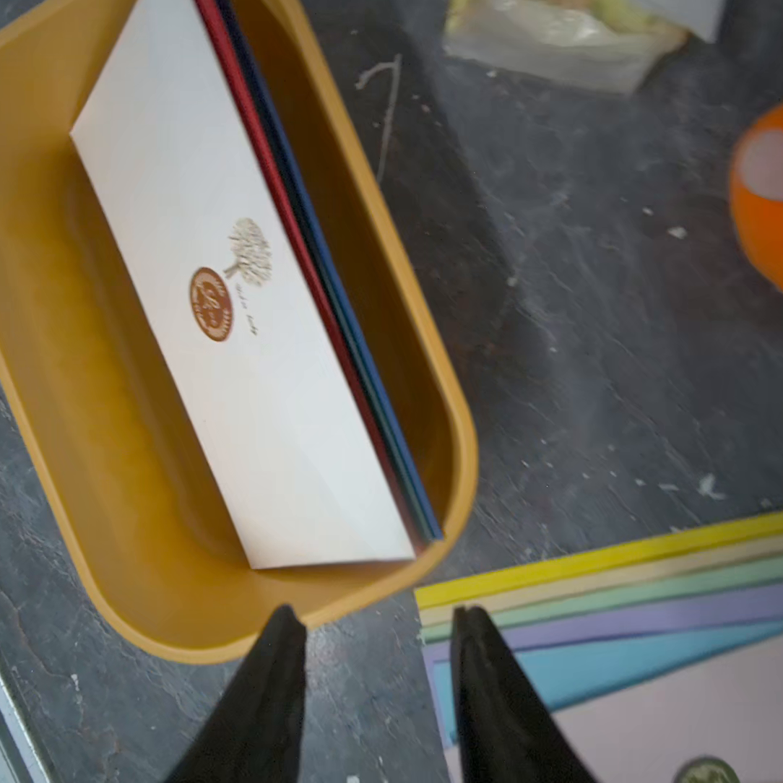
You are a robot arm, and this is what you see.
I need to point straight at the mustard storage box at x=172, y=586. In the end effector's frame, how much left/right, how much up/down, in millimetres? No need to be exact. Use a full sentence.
In the gripper's frame, pointing the fingers straight at the mustard storage box at x=172, y=586 calls for a shift of 95 millimetres to the left and 92 millimetres down.
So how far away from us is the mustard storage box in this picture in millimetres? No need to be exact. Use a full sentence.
From where the picture was taken, the mustard storage box is about 212 millimetres away.
